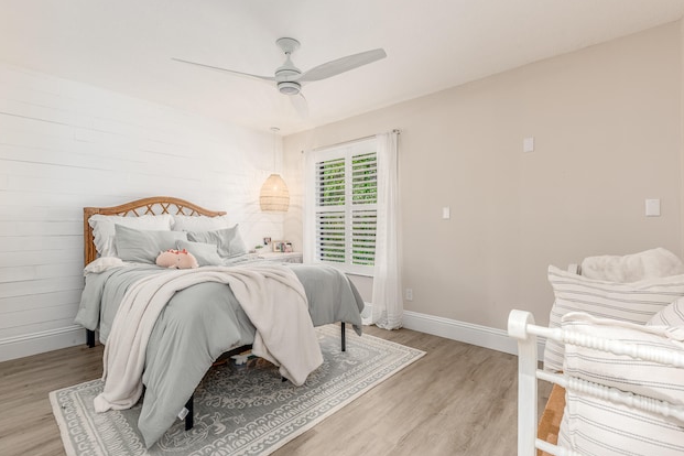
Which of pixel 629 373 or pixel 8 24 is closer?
pixel 629 373

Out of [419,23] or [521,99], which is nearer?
[419,23]

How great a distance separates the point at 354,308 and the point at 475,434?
128cm

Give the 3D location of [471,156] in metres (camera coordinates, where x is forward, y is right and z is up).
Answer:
(3.26, 1.25, 0.68)

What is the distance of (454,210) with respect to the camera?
11.1 ft

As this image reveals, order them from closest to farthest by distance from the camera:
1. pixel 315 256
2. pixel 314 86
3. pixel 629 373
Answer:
pixel 629 373
pixel 314 86
pixel 315 256

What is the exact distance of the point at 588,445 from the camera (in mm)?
667

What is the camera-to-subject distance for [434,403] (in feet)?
7.17

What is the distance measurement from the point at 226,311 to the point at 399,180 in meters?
2.49

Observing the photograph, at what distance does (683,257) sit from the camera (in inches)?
87.5

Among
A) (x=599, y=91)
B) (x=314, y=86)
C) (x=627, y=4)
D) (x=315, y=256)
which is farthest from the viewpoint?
(x=315, y=256)

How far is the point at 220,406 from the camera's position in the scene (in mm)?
2106

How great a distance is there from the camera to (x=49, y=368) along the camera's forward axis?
2.71 meters

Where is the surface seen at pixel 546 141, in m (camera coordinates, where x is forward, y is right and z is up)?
(2.84, 1.71, 0.72)

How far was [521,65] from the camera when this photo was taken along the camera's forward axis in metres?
2.96

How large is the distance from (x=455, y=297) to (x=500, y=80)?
2.08 metres

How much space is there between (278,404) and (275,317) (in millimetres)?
548

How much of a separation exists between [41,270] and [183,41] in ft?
7.88

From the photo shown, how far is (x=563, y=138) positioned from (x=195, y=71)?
10.5 feet

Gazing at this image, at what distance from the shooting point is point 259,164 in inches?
193

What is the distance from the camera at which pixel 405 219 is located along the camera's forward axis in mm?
3781

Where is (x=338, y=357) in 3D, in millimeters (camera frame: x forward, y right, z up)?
(2891, -28, -1104)

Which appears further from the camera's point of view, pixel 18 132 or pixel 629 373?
pixel 18 132
